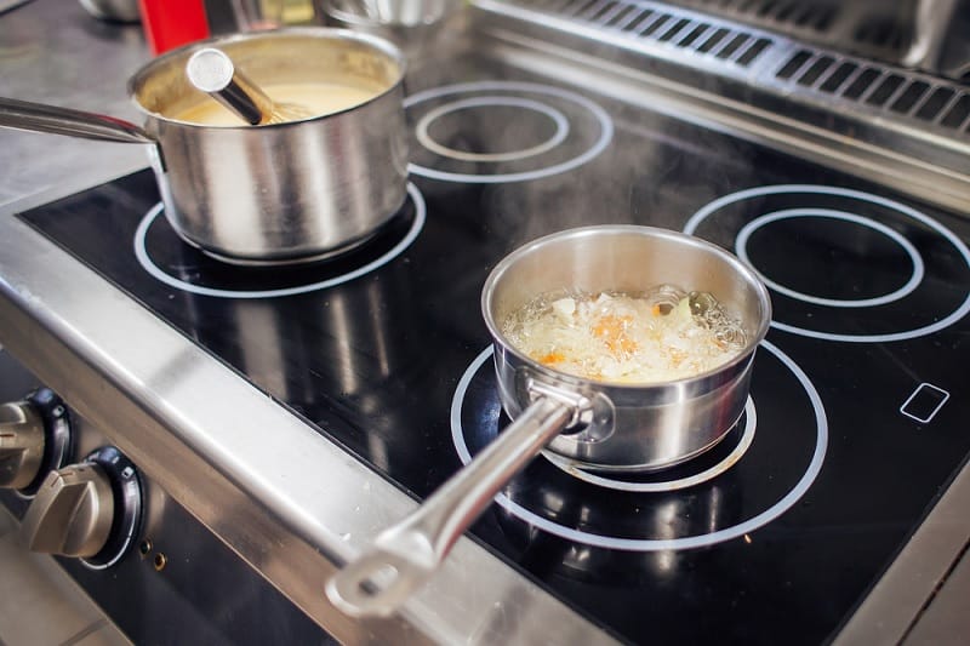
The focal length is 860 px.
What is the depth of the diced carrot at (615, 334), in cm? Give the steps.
Edges: (593, 327), (636, 349)
Actual span ≈ 3.2 cm
Span in pixels = sqrt((636 - 593)^2 + (349 - 327)^2) = 48 px
Distance = focal length * actual span / span in pixels = 860 * 3.2 / 48 = 57.3 cm
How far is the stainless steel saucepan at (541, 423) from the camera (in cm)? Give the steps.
Edges: (331, 577), (756, 356)
Actual span ≈ 27.4 cm
Span in pixels = sqrt((756 - 331)^2 + (577 - 356)^2) = 479 px
Distance = focal length * actual span / span in pixels = 860 * 27.4 / 479 = 49.2 cm
